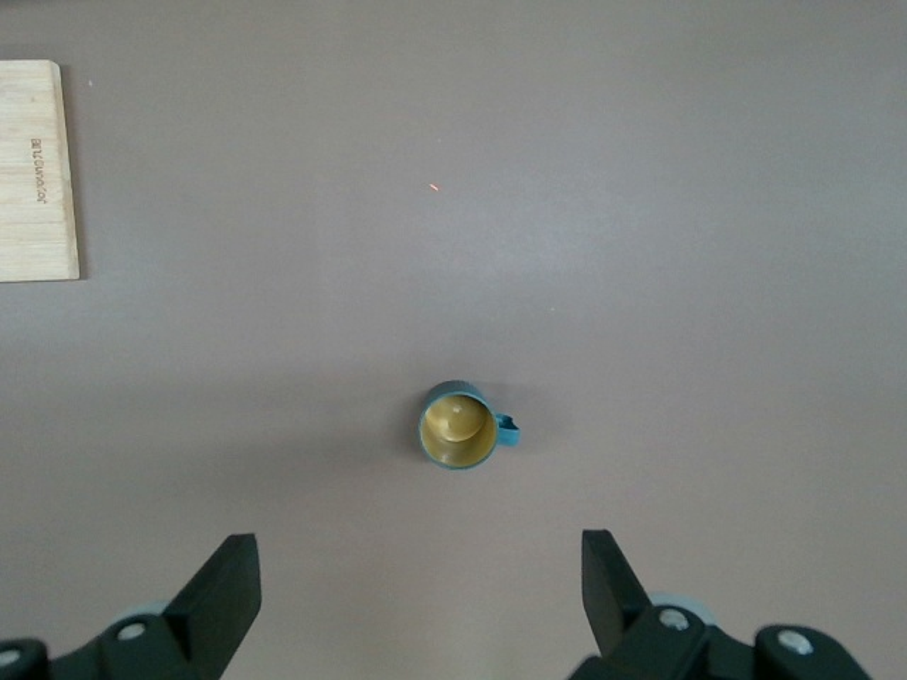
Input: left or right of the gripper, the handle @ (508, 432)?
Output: Right
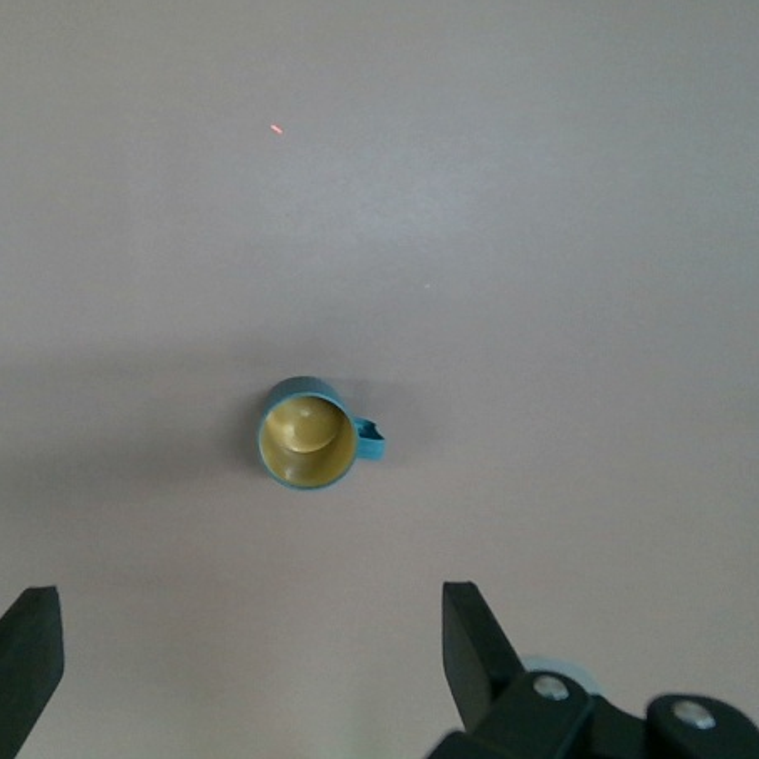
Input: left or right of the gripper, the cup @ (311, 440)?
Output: Right
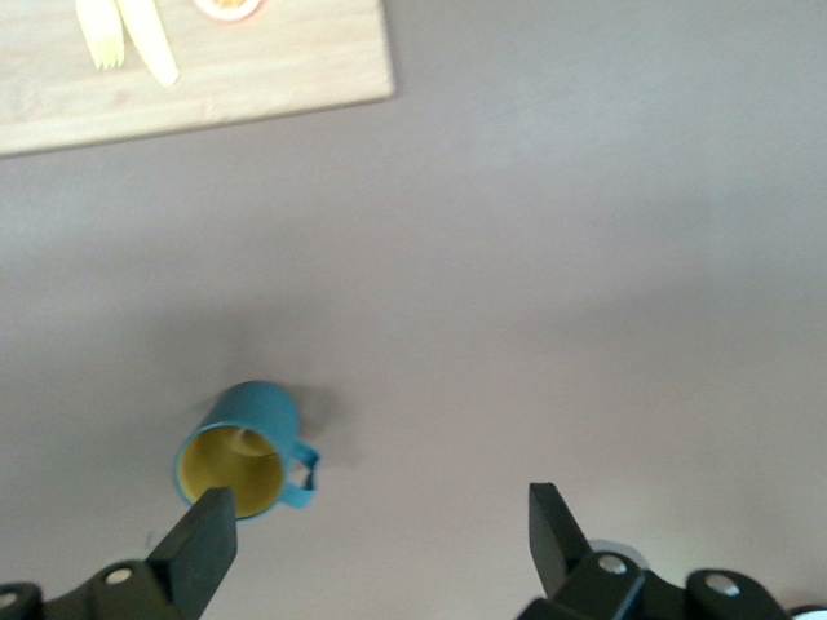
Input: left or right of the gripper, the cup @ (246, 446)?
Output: Left
